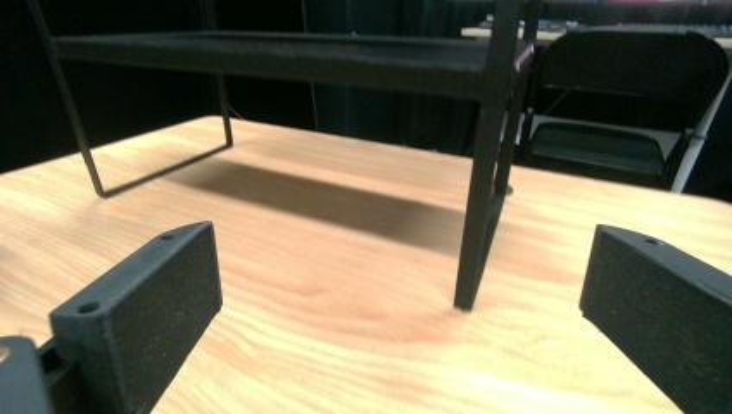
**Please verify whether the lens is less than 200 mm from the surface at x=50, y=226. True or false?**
false

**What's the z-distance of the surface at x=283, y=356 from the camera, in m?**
about 0.225 m

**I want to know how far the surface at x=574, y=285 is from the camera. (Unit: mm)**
about 285 mm

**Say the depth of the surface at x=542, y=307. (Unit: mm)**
about 263 mm

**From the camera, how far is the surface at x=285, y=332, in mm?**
about 242 mm

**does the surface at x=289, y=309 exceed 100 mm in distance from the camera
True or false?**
true

